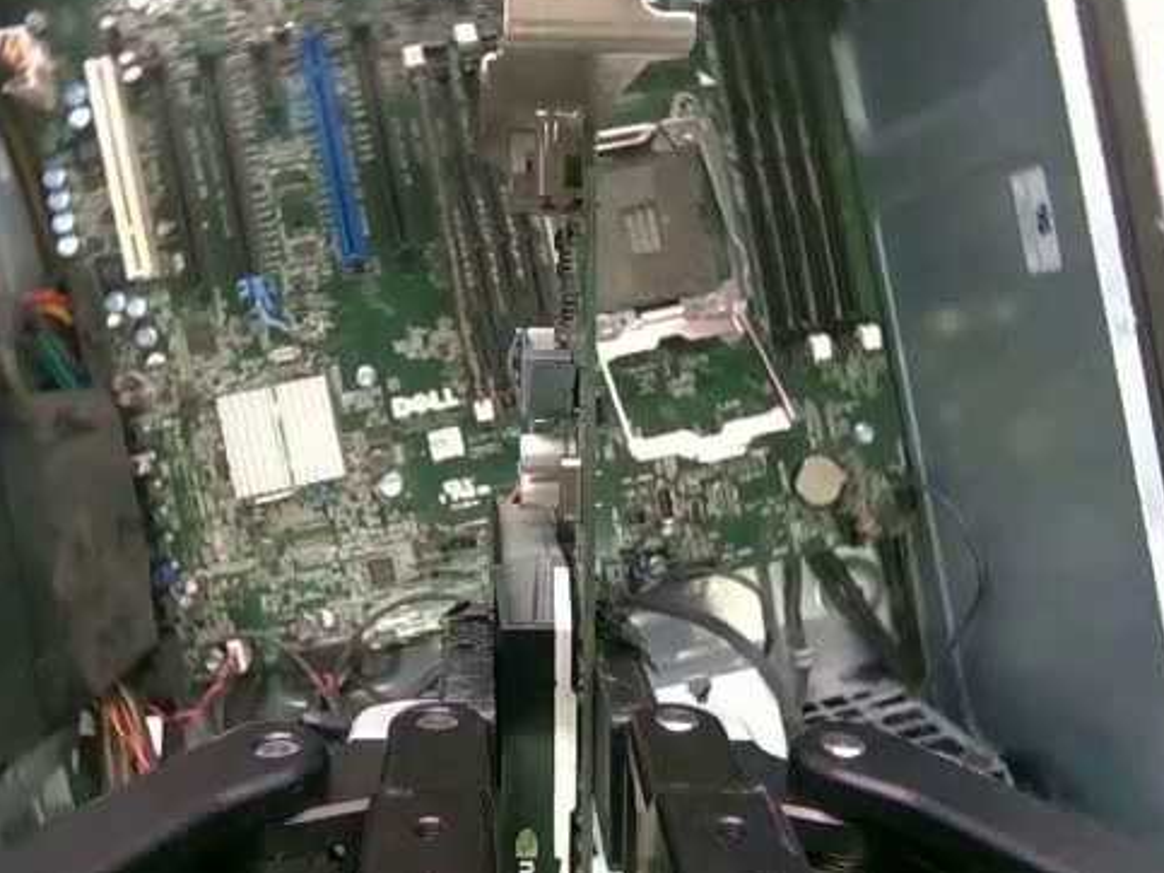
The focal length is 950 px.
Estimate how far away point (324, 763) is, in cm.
9.7
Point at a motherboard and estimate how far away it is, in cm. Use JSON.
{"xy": [280, 206], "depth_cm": 37.9}
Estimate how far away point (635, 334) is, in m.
0.38
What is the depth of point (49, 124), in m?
0.38
